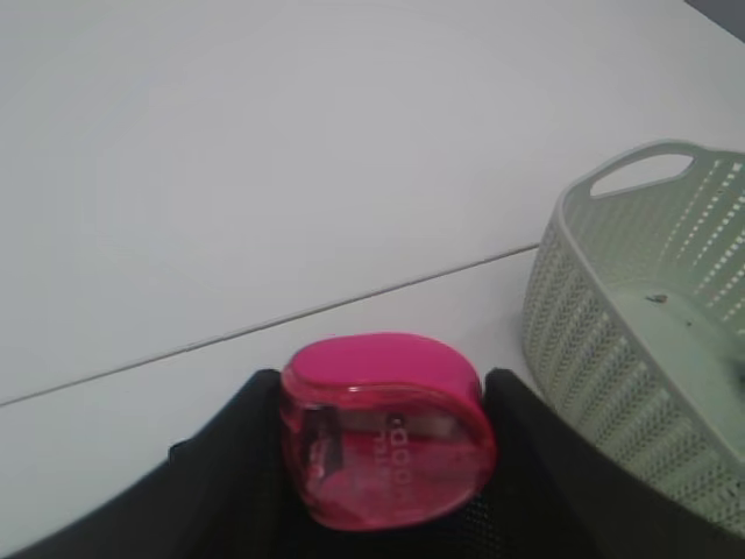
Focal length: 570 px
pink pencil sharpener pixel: (384, 425)
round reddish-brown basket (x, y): not visible
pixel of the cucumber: not visible
